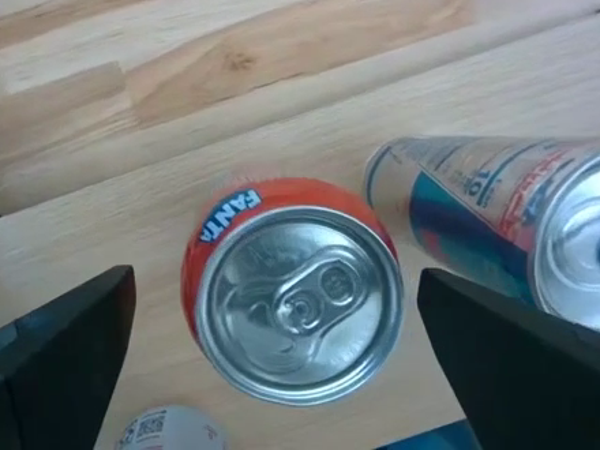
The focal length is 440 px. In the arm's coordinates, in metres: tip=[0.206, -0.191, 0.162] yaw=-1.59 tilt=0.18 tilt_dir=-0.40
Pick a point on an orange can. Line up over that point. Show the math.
Orange can: pixel (292, 299)
Going straight down, the gripper lands at: (277, 282)
Offset right in the picture ≈ 0.004 m
Offset up in the picture ≈ -0.004 m
Picture right, in the arm's axes = (cos(yaw), sin(yaw)) = (cos(-1.59), sin(-1.59)) = (-0.019, -1.000)
Picture up, in the arm's axes = (-sin(yaw), cos(yaw)) = (1.000, -0.019)
Move = offset right × picture right + offset up × picture up = 0.004 × (-0.019, -1.000) + (-0.004) × (1.000, -0.019) = (-0.004, -0.004) m
New position = tip + move = (0.206, -0.191) + (-0.004, -0.004) = (0.202, -0.195) m
Distance to move = √((-0.004)² + (-0.004)²) = 0.006 m
Already lined up (within 0.02 m)? 0.006 < 0.02, so yes
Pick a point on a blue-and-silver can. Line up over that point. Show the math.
Blue-and-silver can: pixel (536, 232)
Going straight down, the gripper lands at: (277, 282)
Offset right in the picture ≈ 0.062 m
Offset up in the picture ≈ 0.014 m
Picture right, in the arm's axes = (cos(yaw), sin(yaw)) = (cos(-1.59), sin(-1.59)) = (-0.019, -1.000)
Picture up, in the arm's axes = (-sin(yaw), cos(yaw)) = (1.000, -0.019)
Move = offset right × picture right + offset up × picture up = 0.062 × (-0.019, -1.000) + 0.014 × (1.000, -0.019) = (0.013, -0.062) m
New position = tip + move = (0.206, -0.191) + (0.013, -0.062) = (0.219, -0.253) m
Distance to move = √(0.013² + (-0.062)²) = 0.063 m
Already lined up (within 0.02 m)? 0.063 ≥ 0.02, so no
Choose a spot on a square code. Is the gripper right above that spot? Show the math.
Square code: pixel (156, 428)
Going straight down, the gripper lands at: (277, 282)
Offset right in the picture ≈ -0.047 m
Offset up in the picture ≈ -0.114 m
Picture right, in the arm's axes = (cos(yaw), sin(yaw)) = (cos(-1.59), sin(-1.59)) = (-0.019, -1.000)
Picture up, in the arm's axes = (-sin(yaw), cos(yaw)) = (1.000, -0.019)
Move = offset right × picture right + offset up × picture up = -0.047 × (-0.019, -1.000) + (-0.114) × (1.000, -0.019) = (-0.113, 0.049) m
New position = tip + move = (0.206, -0.191) + (-0.113, 0.049) = (0.093, -0.142) m
Distance to move = √((-0.113)² + 0.049²) = 0.123 m
Lined up (within 0.02 m)? 0.123 ≥ 0.02, so no
